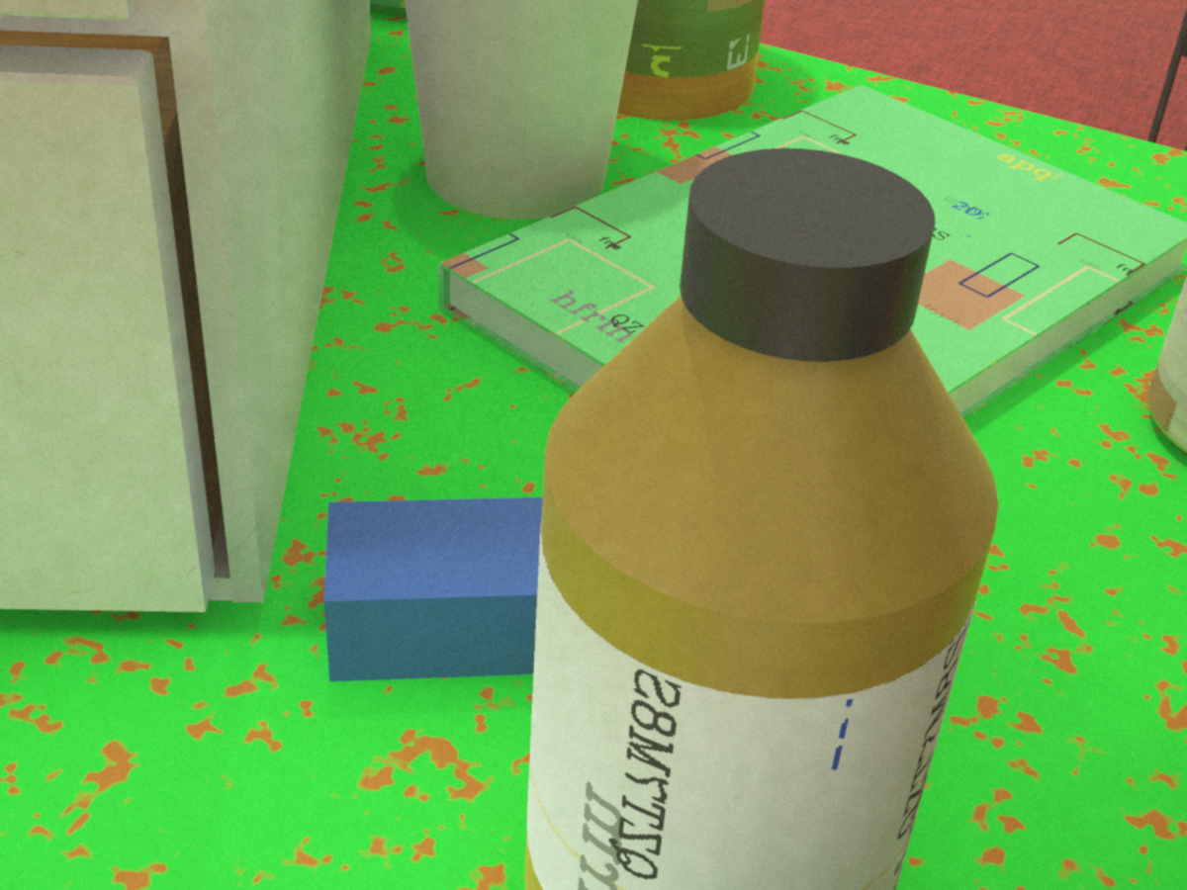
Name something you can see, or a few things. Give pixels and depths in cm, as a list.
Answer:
- bottle (757,555): 19.0 cm

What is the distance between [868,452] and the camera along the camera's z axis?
0.191 metres

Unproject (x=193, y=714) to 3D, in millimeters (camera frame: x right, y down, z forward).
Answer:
(-76, 51, 295)

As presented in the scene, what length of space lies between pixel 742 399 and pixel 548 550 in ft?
0.129

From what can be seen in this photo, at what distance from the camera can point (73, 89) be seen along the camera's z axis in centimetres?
23.9

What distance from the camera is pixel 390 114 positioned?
19.82 inches

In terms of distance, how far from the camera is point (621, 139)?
1.634ft

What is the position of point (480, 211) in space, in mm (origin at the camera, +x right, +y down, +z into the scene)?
(-33, -68, 454)

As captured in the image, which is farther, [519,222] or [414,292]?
[519,222]

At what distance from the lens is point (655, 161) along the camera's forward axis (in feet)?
1.599

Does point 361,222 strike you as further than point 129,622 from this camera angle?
Yes

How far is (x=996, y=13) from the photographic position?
2839 mm

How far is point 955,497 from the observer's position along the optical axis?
20.0cm

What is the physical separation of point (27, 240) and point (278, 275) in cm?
8.1

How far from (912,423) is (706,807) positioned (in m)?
0.060

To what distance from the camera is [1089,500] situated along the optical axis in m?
0.363

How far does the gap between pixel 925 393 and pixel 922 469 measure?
0.033 feet

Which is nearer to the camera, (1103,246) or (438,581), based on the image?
(438,581)
